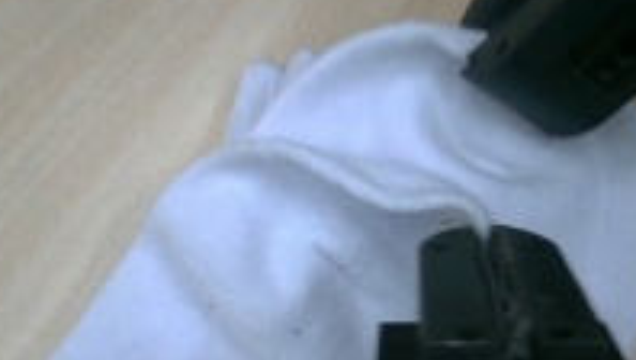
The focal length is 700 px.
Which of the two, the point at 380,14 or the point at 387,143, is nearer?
the point at 387,143

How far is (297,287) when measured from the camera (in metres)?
0.10

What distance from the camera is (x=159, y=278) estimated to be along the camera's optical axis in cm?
11.1

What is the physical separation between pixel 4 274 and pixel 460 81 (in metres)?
0.09

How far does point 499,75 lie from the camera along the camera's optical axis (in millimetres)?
111

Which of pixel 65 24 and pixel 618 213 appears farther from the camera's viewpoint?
pixel 65 24

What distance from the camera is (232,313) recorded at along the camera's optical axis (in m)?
0.10

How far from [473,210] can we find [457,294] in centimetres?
2.6

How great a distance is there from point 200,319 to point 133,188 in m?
0.05

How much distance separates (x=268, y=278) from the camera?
0.347 feet

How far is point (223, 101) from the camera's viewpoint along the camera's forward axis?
15.5 cm

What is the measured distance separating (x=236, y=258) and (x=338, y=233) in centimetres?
1.6

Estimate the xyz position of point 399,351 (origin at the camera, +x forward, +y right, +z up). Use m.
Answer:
(0.077, 0.009, -0.019)

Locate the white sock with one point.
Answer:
(277, 284)

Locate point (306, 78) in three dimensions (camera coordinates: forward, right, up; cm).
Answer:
(12.8, -0.1, 1.8)

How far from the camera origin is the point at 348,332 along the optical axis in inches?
4.09

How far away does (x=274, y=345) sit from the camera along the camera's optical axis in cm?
10.4

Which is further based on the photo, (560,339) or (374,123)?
(374,123)
